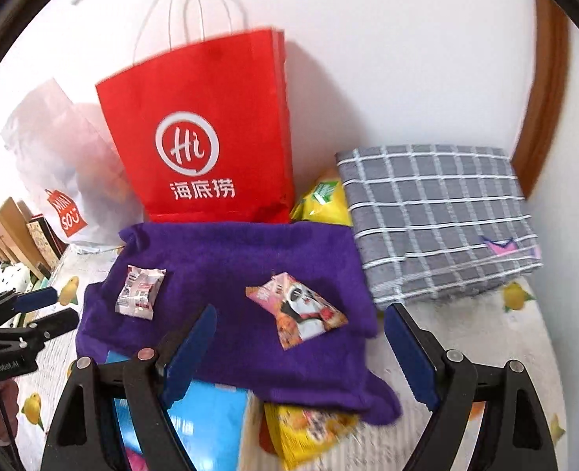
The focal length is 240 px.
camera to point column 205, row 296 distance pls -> Approximately 281 mm
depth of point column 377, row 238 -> Approximately 269 mm
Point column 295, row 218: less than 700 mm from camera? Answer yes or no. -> Yes
